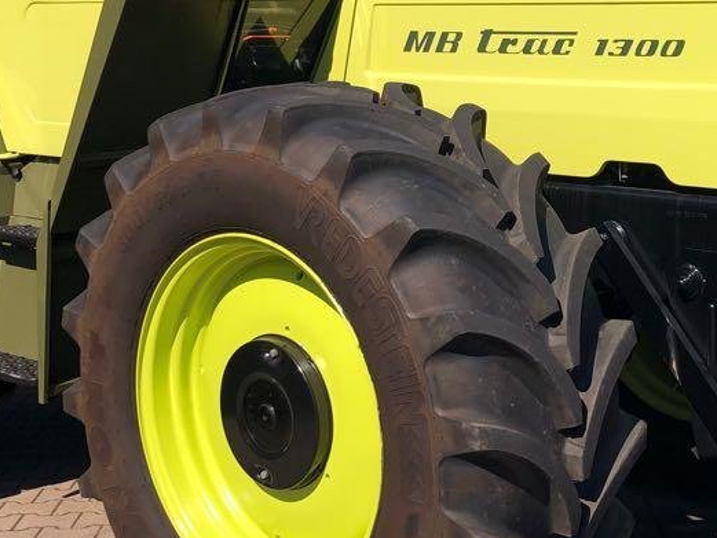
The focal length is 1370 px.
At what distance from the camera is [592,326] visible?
2.98 m

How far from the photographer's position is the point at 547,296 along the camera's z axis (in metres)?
2.85

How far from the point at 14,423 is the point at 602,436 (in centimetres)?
357

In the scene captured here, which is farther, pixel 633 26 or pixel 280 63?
pixel 280 63

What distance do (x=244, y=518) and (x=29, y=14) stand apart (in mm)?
1910

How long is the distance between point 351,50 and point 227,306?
940mm

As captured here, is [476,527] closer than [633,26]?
Yes

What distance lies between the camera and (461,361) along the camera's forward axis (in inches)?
110

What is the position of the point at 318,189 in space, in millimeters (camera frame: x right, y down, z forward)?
(-84, -173, 2979)

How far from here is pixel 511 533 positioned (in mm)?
2788

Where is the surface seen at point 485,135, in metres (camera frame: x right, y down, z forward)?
(0.34, -0.36, 3.68)

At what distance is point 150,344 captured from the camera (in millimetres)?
3526

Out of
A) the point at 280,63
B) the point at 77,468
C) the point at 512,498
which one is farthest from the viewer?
the point at 77,468

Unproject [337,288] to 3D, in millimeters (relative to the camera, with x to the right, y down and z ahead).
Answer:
(-42, 39, 2997)

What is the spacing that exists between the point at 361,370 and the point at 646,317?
0.73m

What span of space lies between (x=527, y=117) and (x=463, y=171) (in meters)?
0.70

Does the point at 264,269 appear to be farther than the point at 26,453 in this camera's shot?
No

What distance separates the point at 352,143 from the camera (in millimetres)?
2971

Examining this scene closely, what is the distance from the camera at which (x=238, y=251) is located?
11.0 ft

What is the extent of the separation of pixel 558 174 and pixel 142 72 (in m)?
1.24

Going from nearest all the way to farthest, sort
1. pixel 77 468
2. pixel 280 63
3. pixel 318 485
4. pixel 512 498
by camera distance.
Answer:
1. pixel 512 498
2. pixel 318 485
3. pixel 280 63
4. pixel 77 468

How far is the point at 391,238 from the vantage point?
9.33 ft

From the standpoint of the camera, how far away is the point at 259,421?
341 centimetres
